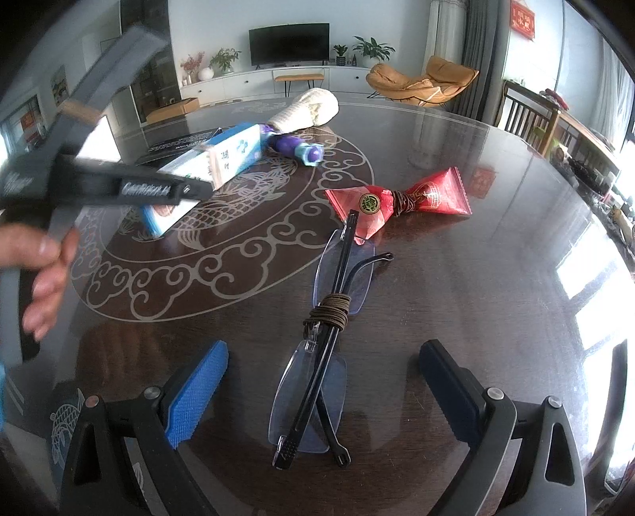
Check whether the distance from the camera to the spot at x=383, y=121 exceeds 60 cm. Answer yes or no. No
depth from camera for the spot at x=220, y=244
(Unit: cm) 16.4 cm
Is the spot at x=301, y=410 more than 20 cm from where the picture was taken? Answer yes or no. No
